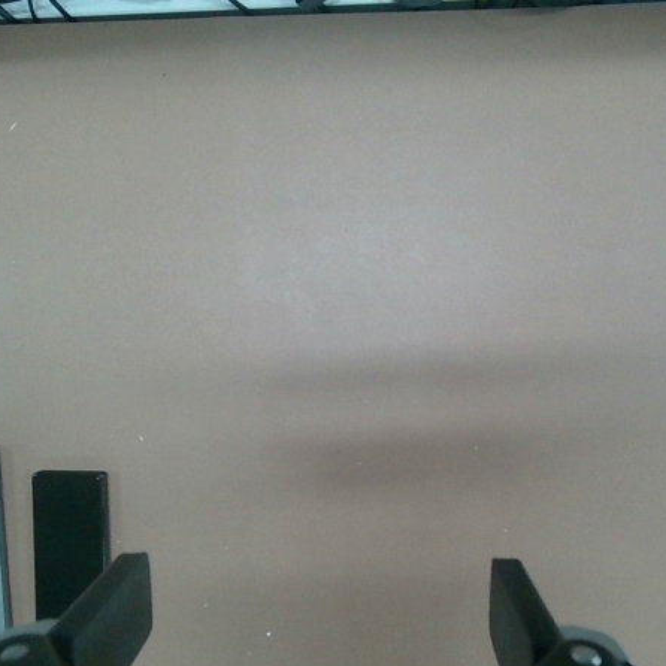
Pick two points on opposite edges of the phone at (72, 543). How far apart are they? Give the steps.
Real size ~ 7.4 cm
Endpoints: (35, 545), (109, 543)
Apparent size = sqrt((109 - 35)**2 + (545 - 543)**2) = 74 px
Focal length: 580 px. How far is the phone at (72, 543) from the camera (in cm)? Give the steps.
Distance = focal length * real size / apparent size = 580 * 7.4 / 74 = 58.0 cm
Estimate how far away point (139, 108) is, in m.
0.534
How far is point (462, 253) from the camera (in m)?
0.540
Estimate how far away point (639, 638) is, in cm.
57.0
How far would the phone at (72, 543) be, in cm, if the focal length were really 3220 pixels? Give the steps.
Distance = focal length * real size / apparent size = 3220 * 7.4 / 74 = 322.0 cm
